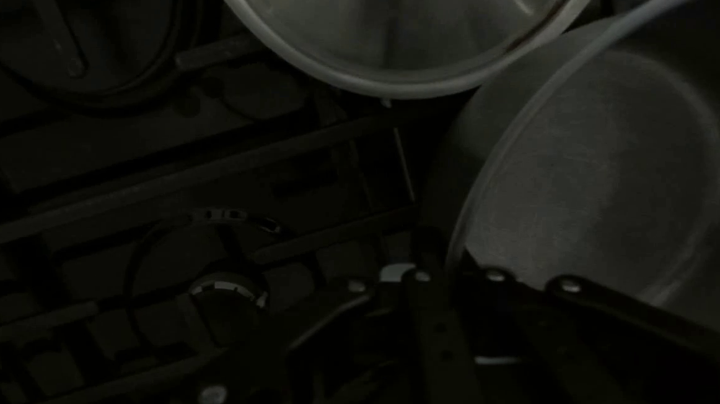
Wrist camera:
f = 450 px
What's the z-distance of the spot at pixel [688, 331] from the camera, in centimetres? About 10.3 centimetres
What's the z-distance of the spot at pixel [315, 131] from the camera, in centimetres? About 22.2 centimetres
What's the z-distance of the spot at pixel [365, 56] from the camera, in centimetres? About 21.0 centimetres
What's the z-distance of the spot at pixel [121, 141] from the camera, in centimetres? About 26.4 centimetres
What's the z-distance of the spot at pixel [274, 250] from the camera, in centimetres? About 23.5 centimetres
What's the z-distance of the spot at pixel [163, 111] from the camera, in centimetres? About 26.1 centimetres
